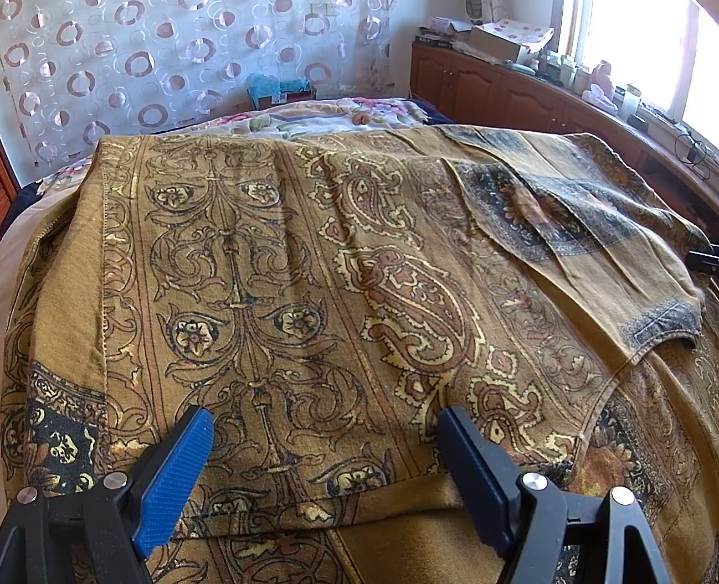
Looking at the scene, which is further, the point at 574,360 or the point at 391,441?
the point at 574,360

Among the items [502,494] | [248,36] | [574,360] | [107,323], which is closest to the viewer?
[502,494]

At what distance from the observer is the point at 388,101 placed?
1.193m

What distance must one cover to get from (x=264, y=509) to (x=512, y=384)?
0.350ft

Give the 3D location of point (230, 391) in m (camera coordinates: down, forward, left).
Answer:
(0.034, 0.107, 0.044)

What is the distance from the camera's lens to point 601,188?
26.3 cm

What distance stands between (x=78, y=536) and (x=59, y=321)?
2.96 inches

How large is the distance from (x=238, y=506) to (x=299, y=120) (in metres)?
1.099

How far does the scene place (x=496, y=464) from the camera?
0.077 m

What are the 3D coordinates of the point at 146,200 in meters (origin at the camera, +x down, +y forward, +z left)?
(-0.047, 0.137, 0.100)

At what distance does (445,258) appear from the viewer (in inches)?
6.76

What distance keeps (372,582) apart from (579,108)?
1.566 m

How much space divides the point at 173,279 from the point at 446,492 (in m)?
0.129

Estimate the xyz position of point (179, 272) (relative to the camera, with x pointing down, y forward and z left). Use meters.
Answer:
(-0.009, 0.125, 0.073)

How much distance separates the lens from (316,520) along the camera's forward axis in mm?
90

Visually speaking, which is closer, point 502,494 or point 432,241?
point 502,494

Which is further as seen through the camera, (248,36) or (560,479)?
(248,36)

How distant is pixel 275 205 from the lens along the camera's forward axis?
6.56 inches

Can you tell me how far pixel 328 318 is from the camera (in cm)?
13.6

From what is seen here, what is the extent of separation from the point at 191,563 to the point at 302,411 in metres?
0.067

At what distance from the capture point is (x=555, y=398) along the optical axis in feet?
0.411

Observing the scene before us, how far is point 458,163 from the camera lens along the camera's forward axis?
0.733 ft

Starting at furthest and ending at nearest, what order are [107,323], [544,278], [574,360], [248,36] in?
[248,36] → [544,278] → [574,360] → [107,323]
